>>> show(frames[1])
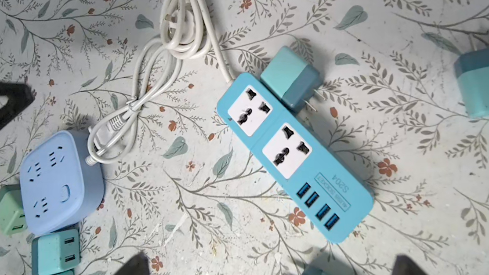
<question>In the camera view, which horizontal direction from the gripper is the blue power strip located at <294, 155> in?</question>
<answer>right</answer>
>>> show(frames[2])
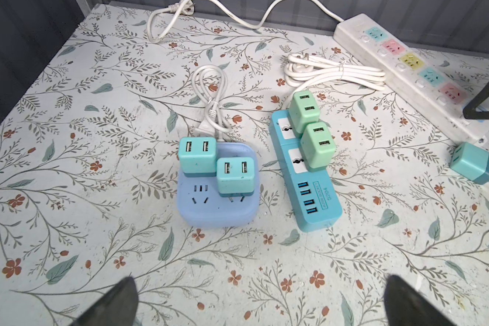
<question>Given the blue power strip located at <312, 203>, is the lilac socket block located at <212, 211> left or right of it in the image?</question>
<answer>left</answer>
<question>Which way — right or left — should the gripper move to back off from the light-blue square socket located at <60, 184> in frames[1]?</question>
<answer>right</answer>
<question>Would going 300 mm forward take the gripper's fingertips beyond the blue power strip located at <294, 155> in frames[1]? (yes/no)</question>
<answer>yes</answer>
